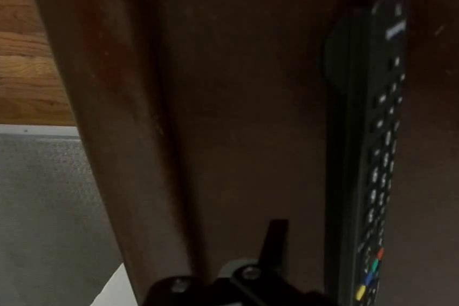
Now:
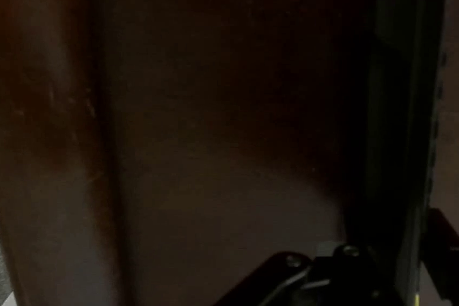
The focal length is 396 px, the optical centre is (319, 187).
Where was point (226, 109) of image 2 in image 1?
[258, 127]
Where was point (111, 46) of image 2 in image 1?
[174, 81]
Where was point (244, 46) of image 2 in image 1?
[268, 79]
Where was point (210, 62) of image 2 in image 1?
[243, 92]
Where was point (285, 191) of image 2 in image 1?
[309, 191]
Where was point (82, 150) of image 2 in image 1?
[155, 159]
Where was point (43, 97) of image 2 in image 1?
[126, 126]
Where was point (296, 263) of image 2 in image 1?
on the gripper
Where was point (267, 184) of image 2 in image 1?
[294, 184]
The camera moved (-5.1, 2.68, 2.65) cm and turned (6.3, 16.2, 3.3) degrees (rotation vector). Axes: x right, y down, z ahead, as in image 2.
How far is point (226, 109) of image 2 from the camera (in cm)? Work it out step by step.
Match in image 1: (258, 127)
Lens distortion: small
Corrected for the turn = (258, 127) rotated by (-6.3, -16.2, -3.3) degrees = (134, 175)
Disparity in x = 134 - 226 = -92 px
Pixels from centre = 134 - 319 = -185 px
Depth = (focal length * move right - pixels from centre * move ahead) / disparity = (396 * (-5.1) - (-185) * 2.65) / (-92) = (-2019.6 - (-490.25)) / (-92) = -1529.35 / (-92) = 16.6 cm
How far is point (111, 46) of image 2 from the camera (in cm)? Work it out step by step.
Match in image 1: (174, 81)
Lens distortion: small
Corrected for the turn = (174, 81) rotated by (-6.3, -16.2, -3.3) degrees = (28, 126)
Disparity in x = 28 - 111 = -83 px
Pixels from centre = 28 - 319 = -291 px
Depth = (focal length * move right - pixels from centre * move ahead) / disparity = (396 * (-5.1) - (-291) * 2.65) / (-83) = (-2019.6 - (-771.15)) / (-83) = -1248.45 / (-83) = 15.0 cm
